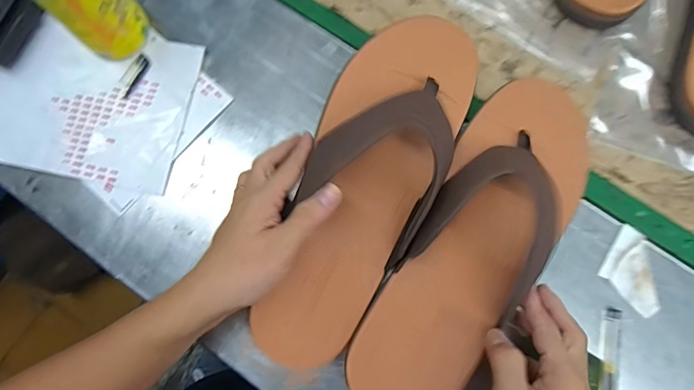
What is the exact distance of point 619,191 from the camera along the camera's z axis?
0.37 metres

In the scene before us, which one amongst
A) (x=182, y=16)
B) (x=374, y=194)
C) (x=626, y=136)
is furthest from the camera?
(x=182, y=16)

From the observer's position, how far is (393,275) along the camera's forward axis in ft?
1.06

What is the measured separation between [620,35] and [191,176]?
0.43 m

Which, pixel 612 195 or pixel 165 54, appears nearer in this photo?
pixel 612 195

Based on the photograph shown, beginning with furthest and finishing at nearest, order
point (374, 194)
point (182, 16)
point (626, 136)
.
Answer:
point (182, 16) > point (626, 136) > point (374, 194)

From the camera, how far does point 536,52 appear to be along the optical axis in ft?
1.29

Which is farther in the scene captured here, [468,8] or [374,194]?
[468,8]

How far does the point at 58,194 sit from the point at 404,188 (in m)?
0.32

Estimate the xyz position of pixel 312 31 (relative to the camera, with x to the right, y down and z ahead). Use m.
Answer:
(-0.034, -0.159, 0.406)

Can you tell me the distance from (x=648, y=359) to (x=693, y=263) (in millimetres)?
95

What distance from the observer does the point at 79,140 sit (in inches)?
15.50

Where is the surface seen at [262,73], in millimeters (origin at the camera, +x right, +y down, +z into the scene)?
(-81, -117, 403)

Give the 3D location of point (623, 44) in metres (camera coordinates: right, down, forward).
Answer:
(0.267, -0.145, 0.396)

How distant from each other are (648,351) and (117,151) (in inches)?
19.56

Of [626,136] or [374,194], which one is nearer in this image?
[374,194]

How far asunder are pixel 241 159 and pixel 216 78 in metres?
0.08

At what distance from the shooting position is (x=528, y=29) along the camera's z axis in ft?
1.31

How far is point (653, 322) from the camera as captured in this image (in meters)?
0.34

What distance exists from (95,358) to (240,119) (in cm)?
22.3

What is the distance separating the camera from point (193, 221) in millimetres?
381

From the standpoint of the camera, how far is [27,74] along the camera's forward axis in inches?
16.44

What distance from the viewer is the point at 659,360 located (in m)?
0.34
